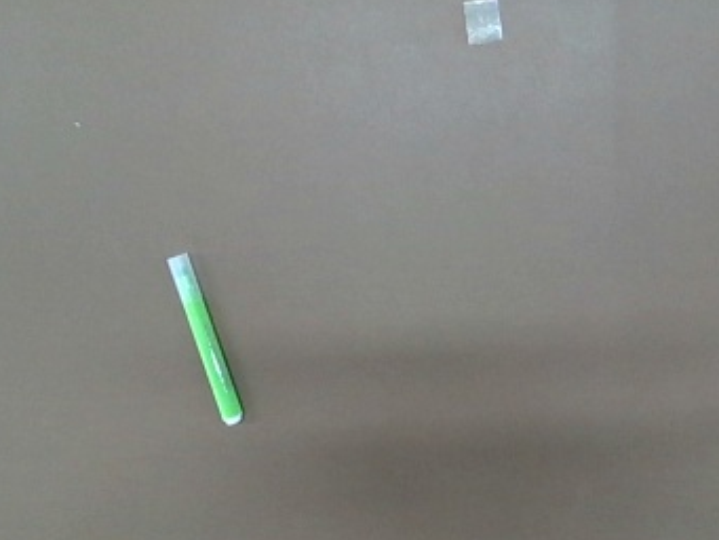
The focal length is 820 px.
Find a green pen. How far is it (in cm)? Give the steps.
Location: (188, 287)
Edges: (177, 255), (235, 423)
Apparent size = sqrt((235 - 177)^2 + (423 - 255)^2) = 178 px
True size ≈ 13.1 cm
Distance from the camera = focal length * true size / apparent size = 820 * 13.1 / 178 = 60.3 cm
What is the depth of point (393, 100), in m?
0.571
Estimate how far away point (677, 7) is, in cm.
55.1
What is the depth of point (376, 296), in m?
0.594
